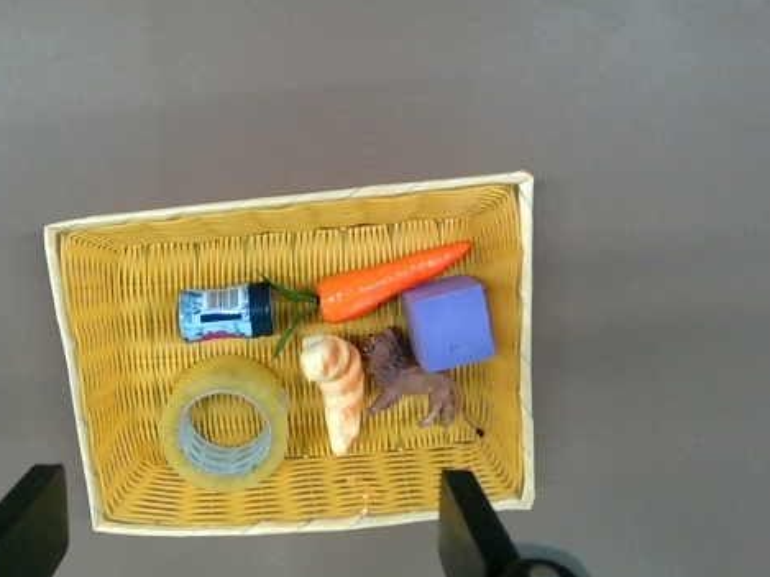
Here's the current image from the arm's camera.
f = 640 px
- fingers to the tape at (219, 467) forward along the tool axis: 38 centimetres
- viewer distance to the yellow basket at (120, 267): 56 centimetres
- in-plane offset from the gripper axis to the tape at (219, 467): left: 6 centimetres and down: 18 centimetres
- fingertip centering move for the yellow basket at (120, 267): left: 15 centimetres and up: 0 centimetres
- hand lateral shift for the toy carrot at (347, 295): right: 5 centimetres
